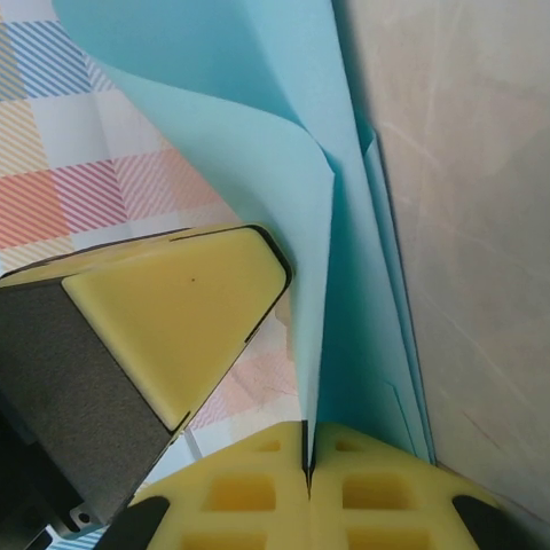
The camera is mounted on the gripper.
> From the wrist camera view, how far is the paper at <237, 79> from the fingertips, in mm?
~78 millimetres
